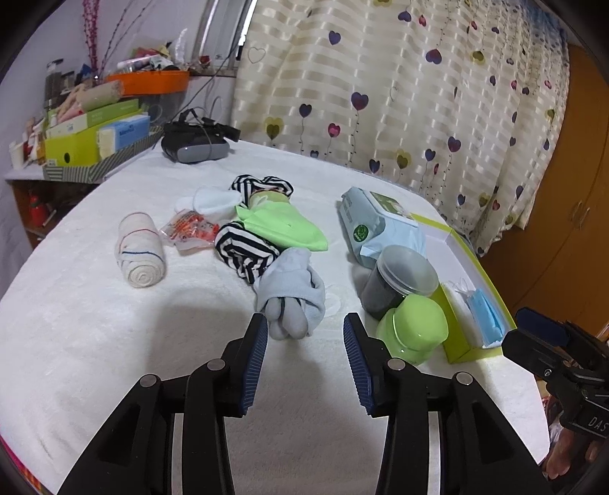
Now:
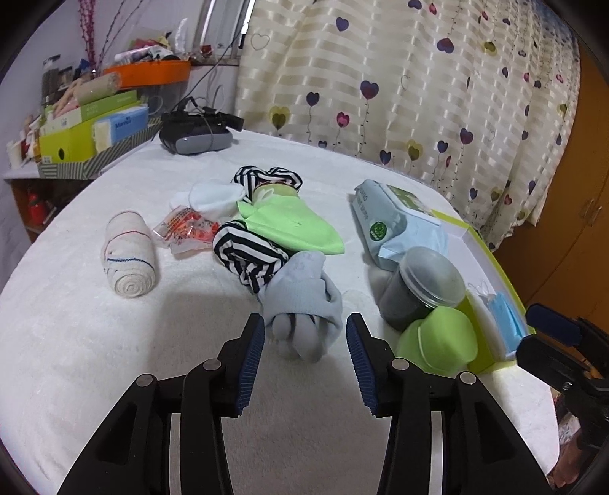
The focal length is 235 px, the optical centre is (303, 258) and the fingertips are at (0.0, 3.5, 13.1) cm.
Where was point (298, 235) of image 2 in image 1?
[289, 235]
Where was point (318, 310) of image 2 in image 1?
[303, 294]
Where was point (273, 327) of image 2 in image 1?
[265, 311]
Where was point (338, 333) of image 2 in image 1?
[321, 317]
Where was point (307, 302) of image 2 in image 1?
[295, 288]
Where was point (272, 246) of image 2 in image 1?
[266, 244]
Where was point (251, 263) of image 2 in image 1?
[247, 257]
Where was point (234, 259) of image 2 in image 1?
[232, 256]
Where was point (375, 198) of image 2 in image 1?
[359, 204]
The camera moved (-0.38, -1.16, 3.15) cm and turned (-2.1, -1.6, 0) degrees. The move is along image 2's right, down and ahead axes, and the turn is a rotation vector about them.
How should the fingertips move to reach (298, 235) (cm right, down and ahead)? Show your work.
Same point in image 1: (289, 235)
Lens distortion: small
Without the rotation = (289, 235) rotated by (2.1, 1.6, 0) degrees = (296, 226)
Disparity in y = 226 - 235 = -9 px, too small to triangulate
Depth by eye ≈ 18.7 cm
Right of the camera = (x - centre x) * depth / focal length = (298 - 303) * 18.7 / 235 = -0.4 cm
Down from the camera = (y - centre y) * depth / focal length = (235 - 258) * 18.7 / 235 = -1.8 cm
From the fingertips = (right, down, depth) - fingertips = (-0.4, -1.8, 18.7) - (0.0, 3.5, 13.1) = (-0.4, -5.3, 5.6) cm
Would closing now pinch that exact spot? no
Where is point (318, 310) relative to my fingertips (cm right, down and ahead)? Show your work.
Same point in image 1: (303, 294)
Lens distortion: small
Without the rotation = (303, 294) rotated by (2.1, 1.6, 0) degrees = (310, 285)
Disparity in y = 285 - 310 = -25 px
Pixels from centre = 285 - 258 = 27 px
Depth = (focal length * move down - pixels from centre * move ahead) / disparity = (235 * (-1.16) - 27 * 3.15) / (-25) = (-272.6 - 85.05) / (-25) = -357.65 / (-25) = 14.3 cm
Right of the camera = (x - centre x) * depth / focal length = (318 - 303) * 14.3 / 235 = 0.9 cm
Down from the camera = (y - centre y) * depth / focal length = (310 - 258) * 14.3 / 235 = 3.2 cm
From the fingertips = (right, down, depth) - fingertips = (0.9, 3.2, 14.3) - (0.0, 3.5, 13.1) = (0.9, -0.3, 1.2) cm
Would closing now pinch that exact spot? maybe
